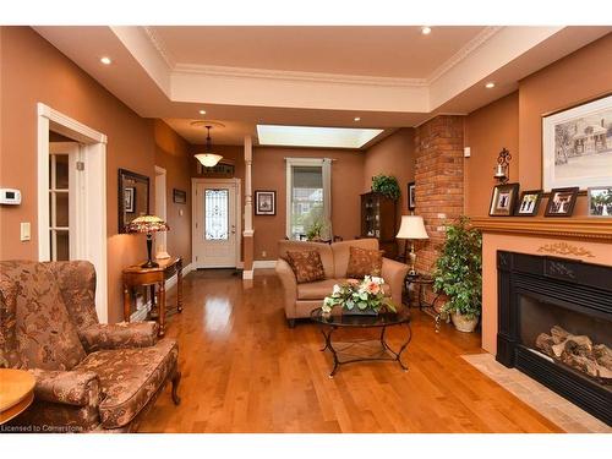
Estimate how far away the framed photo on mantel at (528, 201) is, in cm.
318.6
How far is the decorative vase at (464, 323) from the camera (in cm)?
399.6
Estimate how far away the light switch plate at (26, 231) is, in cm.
232.8
